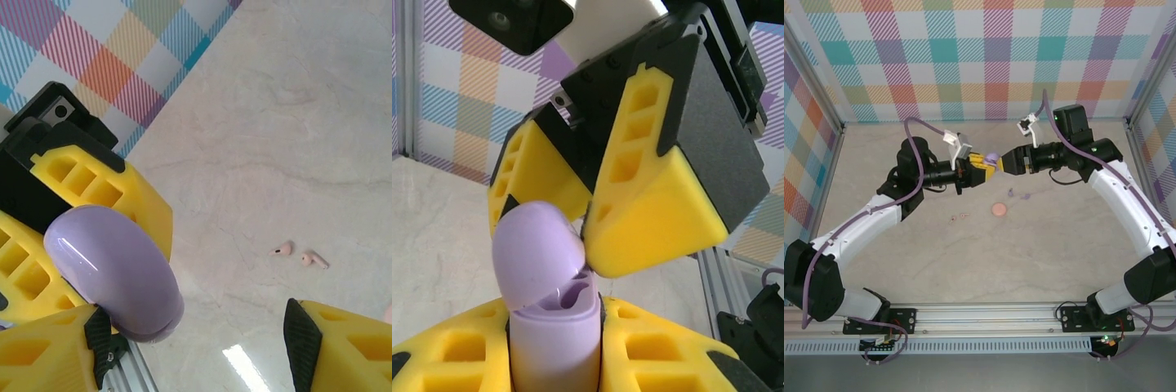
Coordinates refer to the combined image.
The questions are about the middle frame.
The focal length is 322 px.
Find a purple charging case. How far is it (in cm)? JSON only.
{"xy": [550, 338], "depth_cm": 6.2}
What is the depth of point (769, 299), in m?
0.41
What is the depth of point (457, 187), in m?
0.70
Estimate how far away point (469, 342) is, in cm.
6.9
